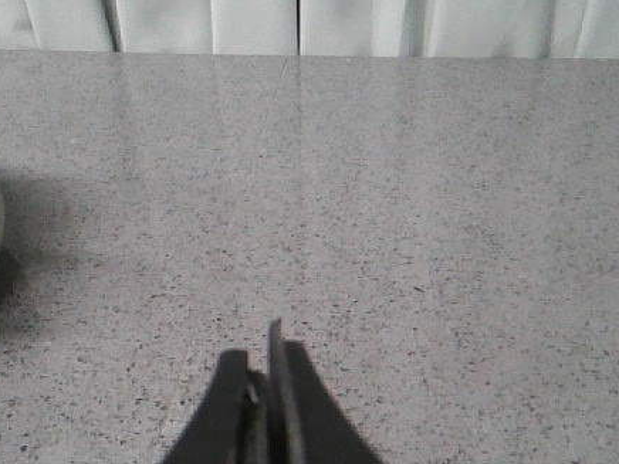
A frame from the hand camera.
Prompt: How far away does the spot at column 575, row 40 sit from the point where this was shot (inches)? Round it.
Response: 27 in

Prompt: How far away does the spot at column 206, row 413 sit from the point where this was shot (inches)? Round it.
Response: 4 in

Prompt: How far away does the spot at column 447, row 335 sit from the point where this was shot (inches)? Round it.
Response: 15 in

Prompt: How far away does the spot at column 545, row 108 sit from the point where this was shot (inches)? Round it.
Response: 24 in

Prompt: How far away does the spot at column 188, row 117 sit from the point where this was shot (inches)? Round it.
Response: 24 in

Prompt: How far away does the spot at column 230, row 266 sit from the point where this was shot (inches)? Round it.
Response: 17 in

